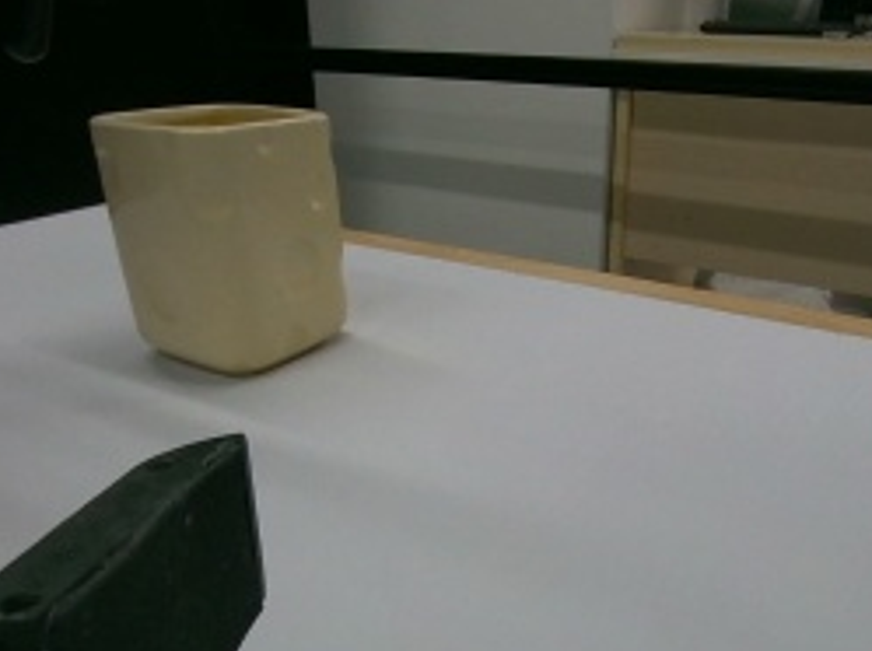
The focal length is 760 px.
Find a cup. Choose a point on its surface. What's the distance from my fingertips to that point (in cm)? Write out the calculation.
Where the fingertips would meet: at (597, 474), depth: about 11.2 cm
Cup: at (215, 169), depth: about 30.5 cm
Forward = object depth - fingertip depth = 30.5 - 11.2 = 19.3 cm
Right of the fingertips: about -13.8 cm
Down from the fingertips: about -10.9 cm
Total distance = sqrt(forward^2 + right^2 + down^2) = sqrt(19.3^2 + (-13.8)^2 + (-10.9)^2) = 26.1 cm
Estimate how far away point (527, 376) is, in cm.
35.8
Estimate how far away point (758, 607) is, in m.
0.220
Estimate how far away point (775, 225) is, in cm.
142.3
